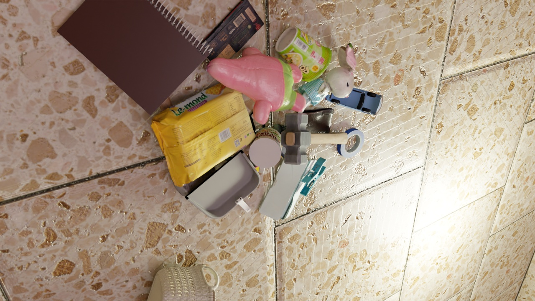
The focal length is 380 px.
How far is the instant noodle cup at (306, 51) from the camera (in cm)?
90.2
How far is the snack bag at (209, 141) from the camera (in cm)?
82.3
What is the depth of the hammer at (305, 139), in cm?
99.6
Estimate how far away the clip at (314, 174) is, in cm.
109.1
